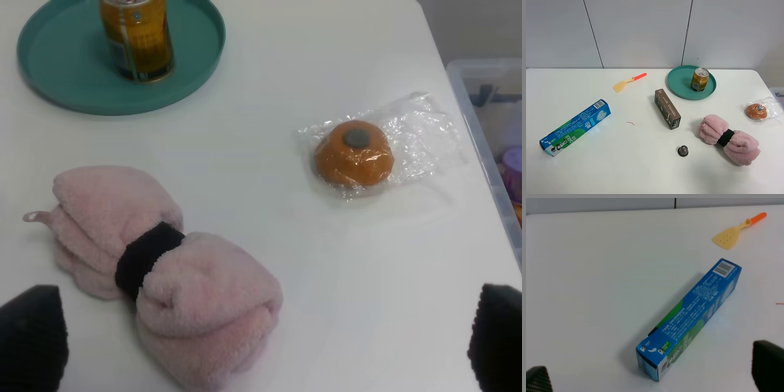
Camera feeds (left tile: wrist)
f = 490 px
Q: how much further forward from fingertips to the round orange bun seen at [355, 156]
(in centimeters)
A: That'd be 30.6 centimeters.
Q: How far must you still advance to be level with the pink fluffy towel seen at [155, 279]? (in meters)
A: 0.167 meters or so.
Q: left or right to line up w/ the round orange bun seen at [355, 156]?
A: Right, that's it.
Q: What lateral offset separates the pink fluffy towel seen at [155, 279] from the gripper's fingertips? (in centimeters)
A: Approximately 6.8 centimeters left.
